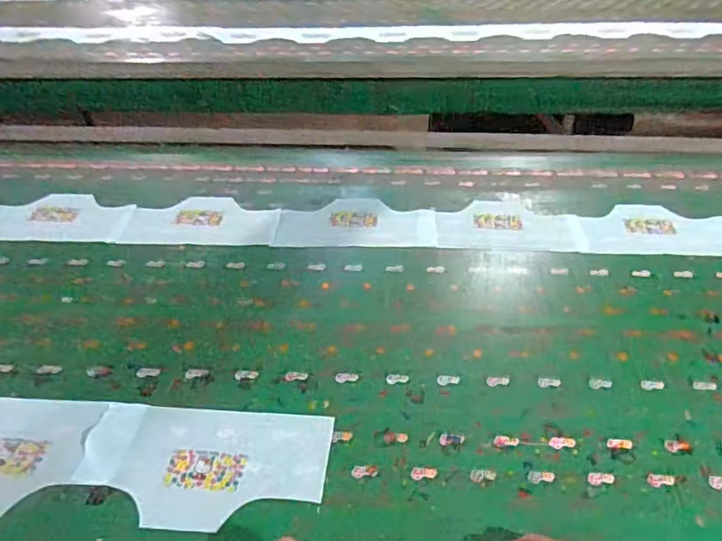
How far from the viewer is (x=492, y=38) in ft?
5.950

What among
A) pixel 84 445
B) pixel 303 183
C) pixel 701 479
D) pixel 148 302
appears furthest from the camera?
pixel 303 183

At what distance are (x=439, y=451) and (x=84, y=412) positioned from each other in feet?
1.647

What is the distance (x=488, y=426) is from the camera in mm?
742

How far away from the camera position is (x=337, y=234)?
1.095 meters

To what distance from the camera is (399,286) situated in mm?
967

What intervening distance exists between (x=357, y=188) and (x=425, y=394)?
56.1 cm

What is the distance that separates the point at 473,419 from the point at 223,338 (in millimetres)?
413

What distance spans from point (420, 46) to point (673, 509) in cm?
161.1

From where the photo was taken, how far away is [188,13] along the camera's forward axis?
229.3 cm

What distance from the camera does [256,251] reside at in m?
1.062

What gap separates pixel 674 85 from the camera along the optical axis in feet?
6.013

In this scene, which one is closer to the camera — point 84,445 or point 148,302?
point 84,445

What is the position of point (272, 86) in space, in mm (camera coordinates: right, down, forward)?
(-291, -611, 1813)

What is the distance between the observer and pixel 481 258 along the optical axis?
3.333 ft

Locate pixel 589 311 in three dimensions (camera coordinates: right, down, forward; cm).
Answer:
(39.2, 7.0, 90.5)

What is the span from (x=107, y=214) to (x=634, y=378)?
105.5cm

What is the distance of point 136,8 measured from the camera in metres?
2.307

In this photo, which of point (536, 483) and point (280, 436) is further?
point (280, 436)

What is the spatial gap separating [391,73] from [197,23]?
0.919m

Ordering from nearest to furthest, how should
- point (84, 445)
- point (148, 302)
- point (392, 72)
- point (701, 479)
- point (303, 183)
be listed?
point (701, 479) < point (84, 445) < point (148, 302) < point (303, 183) < point (392, 72)

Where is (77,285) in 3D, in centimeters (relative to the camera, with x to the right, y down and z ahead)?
(-50.7, 2.8, 100.2)

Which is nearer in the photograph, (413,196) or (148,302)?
(148,302)
